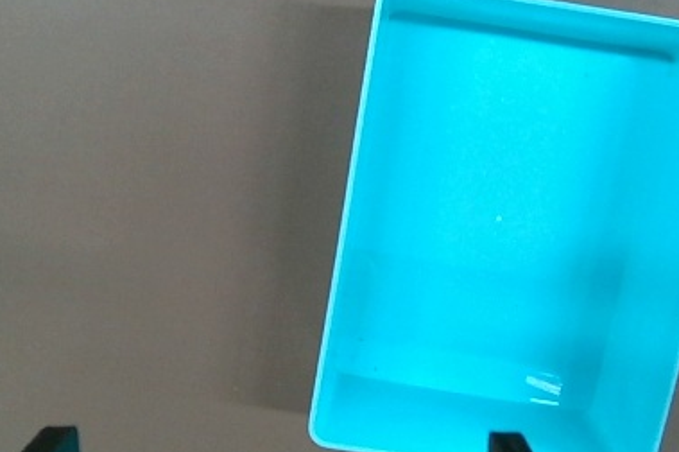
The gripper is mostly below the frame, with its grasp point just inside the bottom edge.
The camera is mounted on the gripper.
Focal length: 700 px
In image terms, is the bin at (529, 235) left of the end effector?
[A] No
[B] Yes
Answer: A
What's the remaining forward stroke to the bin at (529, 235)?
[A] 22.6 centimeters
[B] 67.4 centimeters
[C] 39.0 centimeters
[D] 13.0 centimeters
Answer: C
